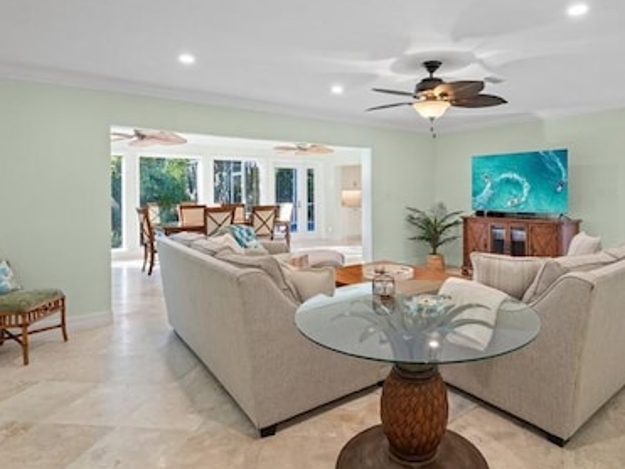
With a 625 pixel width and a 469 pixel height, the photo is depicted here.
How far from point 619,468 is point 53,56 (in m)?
4.53

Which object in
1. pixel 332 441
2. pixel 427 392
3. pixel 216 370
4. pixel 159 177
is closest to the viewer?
pixel 427 392

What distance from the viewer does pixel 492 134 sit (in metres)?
6.01

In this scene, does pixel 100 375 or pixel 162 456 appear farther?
pixel 100 375

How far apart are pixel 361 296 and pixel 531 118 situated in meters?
4.47

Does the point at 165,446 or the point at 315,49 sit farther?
the point at 315,49

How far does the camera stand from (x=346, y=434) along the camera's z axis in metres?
2.33

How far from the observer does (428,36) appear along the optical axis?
271cm

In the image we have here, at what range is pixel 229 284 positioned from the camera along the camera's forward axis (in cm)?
236

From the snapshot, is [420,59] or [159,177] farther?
[159,177]

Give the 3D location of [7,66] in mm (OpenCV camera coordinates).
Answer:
(-2440, -1401, 3823)

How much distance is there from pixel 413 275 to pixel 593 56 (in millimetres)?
2381

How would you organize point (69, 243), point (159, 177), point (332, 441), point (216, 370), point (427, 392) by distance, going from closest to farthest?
point (427, 392) < point (332, 441) < point (216, 370) < point (69, 243) < point (159, 177)

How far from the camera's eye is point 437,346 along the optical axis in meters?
1.68

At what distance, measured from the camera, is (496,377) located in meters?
2.34

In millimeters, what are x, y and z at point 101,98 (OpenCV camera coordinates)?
(-1917, -1298, 4271)

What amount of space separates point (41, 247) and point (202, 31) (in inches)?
97.6

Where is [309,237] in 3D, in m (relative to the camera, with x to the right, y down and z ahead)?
(0.03, 0.01, 10.64)

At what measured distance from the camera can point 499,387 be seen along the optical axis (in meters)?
2.33

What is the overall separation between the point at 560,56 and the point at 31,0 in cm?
353

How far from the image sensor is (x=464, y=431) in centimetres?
227

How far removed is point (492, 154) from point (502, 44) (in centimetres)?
344

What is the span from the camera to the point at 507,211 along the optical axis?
5669 millimetres
